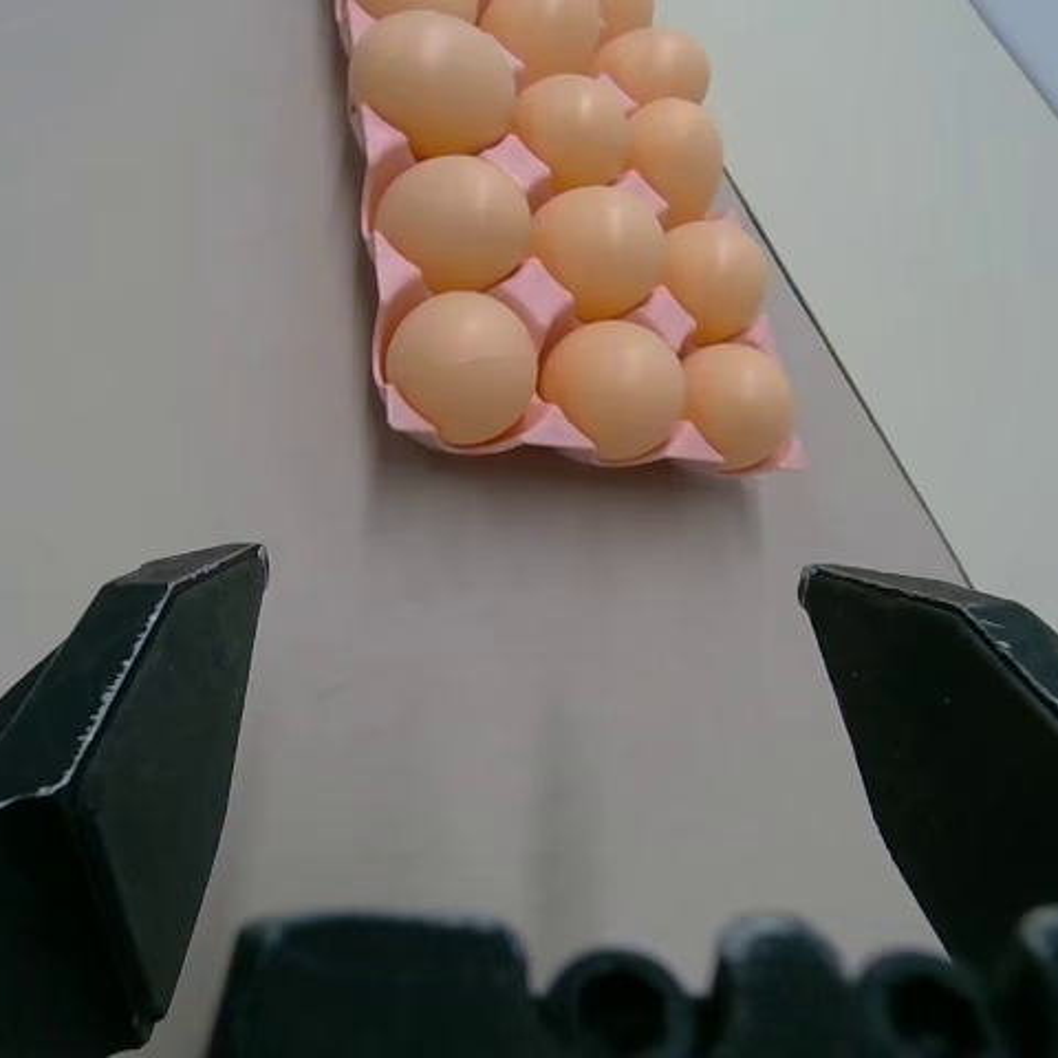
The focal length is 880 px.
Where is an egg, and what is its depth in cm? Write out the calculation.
Position in the image: (741, 391)
Edges: (705, 349), (774, 452)
Apparent size = √((774 - 705)² + (452 - 349)²) = 124 px
True size ≈ 3.6 cm
Distance from the camera = focal length · true size / apparent size = 880 · 3.6 / 124 = 25.5 cm
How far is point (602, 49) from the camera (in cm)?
30.8
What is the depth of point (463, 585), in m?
0.220
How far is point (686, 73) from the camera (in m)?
0.305
